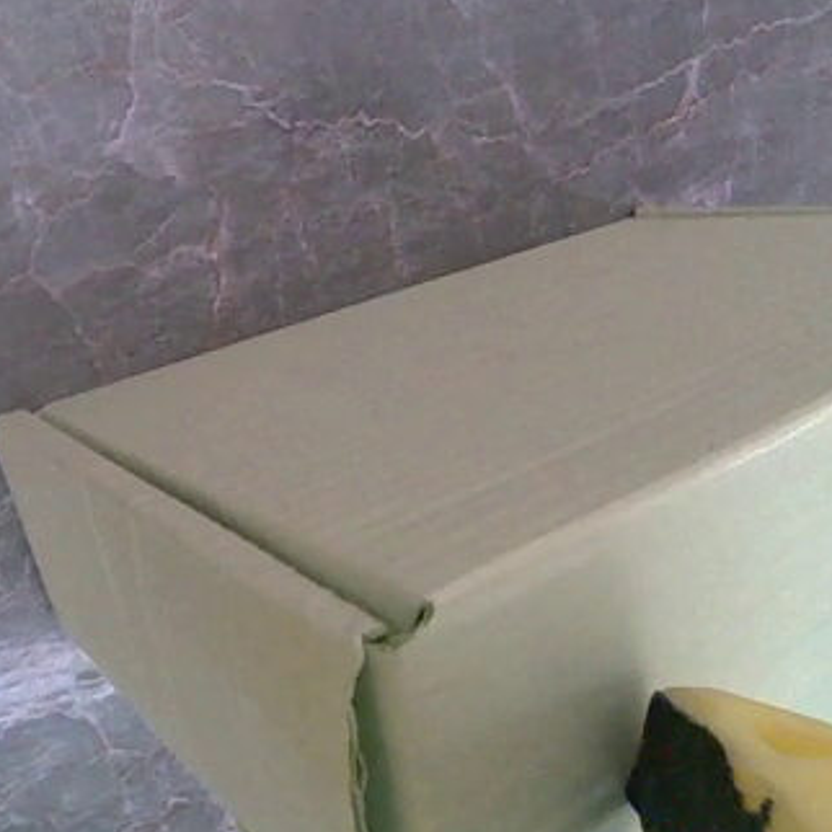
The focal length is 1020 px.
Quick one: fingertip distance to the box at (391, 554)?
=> Distance is 23 mm.
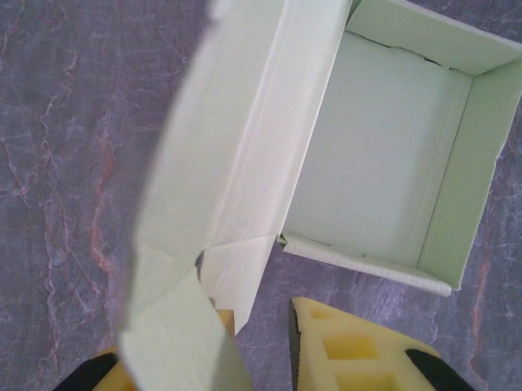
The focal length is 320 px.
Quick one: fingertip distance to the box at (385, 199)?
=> Distance is 154 mm.
